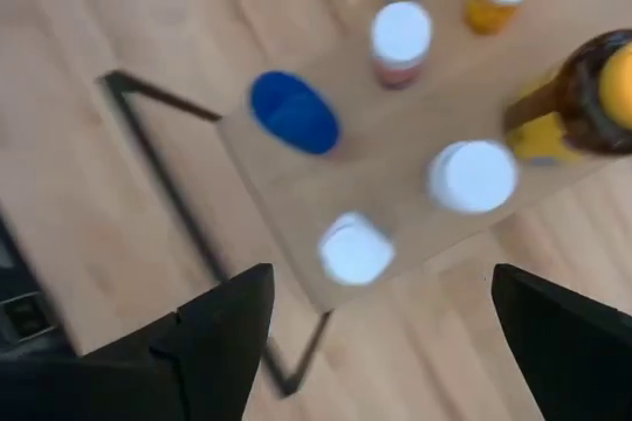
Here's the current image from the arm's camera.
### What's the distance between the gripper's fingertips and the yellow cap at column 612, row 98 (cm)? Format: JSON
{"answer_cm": 16.6}

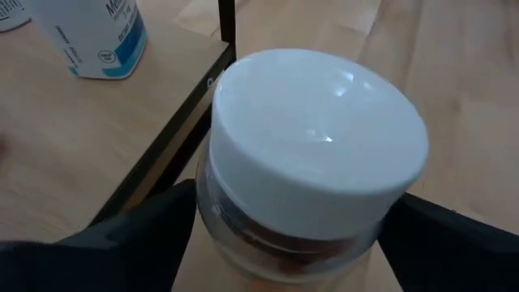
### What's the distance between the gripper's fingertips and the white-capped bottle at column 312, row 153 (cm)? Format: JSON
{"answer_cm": 5.4}

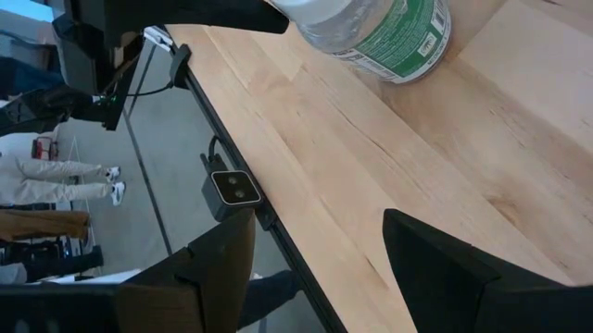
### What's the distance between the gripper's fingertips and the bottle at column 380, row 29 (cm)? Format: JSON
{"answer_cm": 10.1}

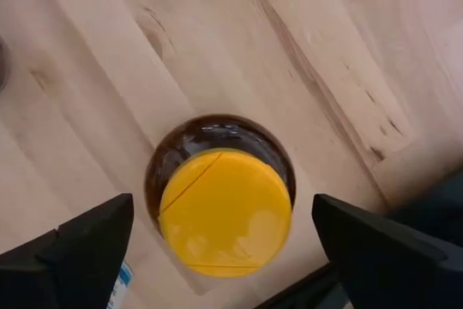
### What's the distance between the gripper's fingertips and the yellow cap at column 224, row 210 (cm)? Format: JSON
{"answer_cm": 1.0}

